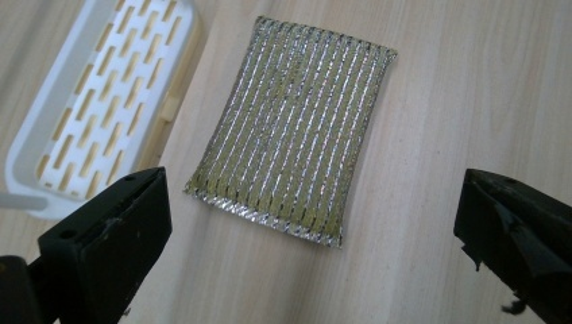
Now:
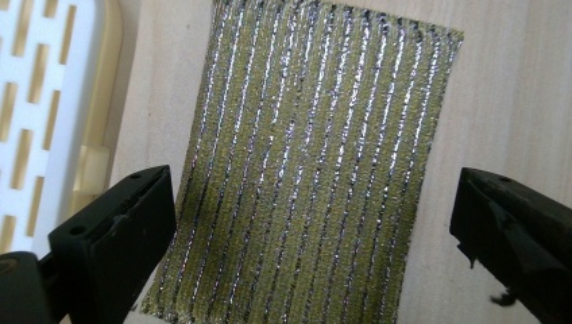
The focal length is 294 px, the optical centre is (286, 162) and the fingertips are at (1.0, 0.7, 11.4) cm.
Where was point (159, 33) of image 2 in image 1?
[221, 38]
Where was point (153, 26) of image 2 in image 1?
[217, 34]
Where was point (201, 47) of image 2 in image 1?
[244, 47]
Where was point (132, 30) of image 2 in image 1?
[206, 35]
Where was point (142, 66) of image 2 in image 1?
[208, 54]
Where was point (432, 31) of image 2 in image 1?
[378, 49]
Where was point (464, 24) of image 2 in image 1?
[398, 48]
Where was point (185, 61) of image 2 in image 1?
[233, 54]
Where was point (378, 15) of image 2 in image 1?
[347, 38]
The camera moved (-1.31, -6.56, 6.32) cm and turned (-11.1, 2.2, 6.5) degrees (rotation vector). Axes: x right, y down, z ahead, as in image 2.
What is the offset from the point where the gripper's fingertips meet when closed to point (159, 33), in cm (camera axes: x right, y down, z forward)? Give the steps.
Match in image 1: (221, 38)
Lens distortion: small
Without the rotation = (221, 38) rotated by (11.1, -2.2, -6.5) degrees = (182, -28)
Shift in y = -28 - 33 = -61 px
Pixels from centre = -28 - 162 = -190 px
Depth = (focal length * move down - pixels from centre * move ahead) / shift = (294 * (-6.56) - (-190) * 6.32) / (-61) = (-1928.64 - (-1200.8)) / (-61) = -727.84 / (-61) = 11.9 cm
Right of the camera = (x - centre x) * depth / focal length = (159 - 286) * 11.9 / 294 = -5.1 cm
Down from the camera = (y - centre y) * depth / focal length = (33 - 162) * 11.9 / 294 = -5.2 cm
From the fingertips = (right, down, depth) - fingertips = (-5.1, -5.2, 11.9) - (1.0, 0.7, 11.4) = (-6.1, -5.9, 0.5) cm
Between the fingers? no
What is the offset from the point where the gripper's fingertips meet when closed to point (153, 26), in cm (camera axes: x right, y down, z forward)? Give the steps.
Match in image 1: (217, 34)
Lens distortion: small
Without the rotation = (217, 34) rotated by (11.1, -2.2, -6.5) degrees = (177, -32)
Shift in y = -32 - 26 = -58 px
Pixels from centre = -32 - 162 = -194 px
Depth = (focal length * move down - pixels from centre * move ahead) / shift = (294 * (-6.56) - (-194) * 6.32) / (-58) = (-1928.64 - (-1226.08)) / (-58) = -702.56 / (-58) = 12.1 cm
Right of the camera = (x - centre x) * depth / focal length = (153 - 286) * 12.1 / 294 = -5.5 cm
Down from the camera = (y - centre y) * depth / focal length = (26 - 162) * 12.1 / 294 = -5.6 cm
From the fingertips = (right, down, depth) - fingertips = (-5.5, -5.6, 12.1) - (1.0, 0.7, 11.4) = (-6.5, -6.3, 0.7) cm
Between the fingers? no
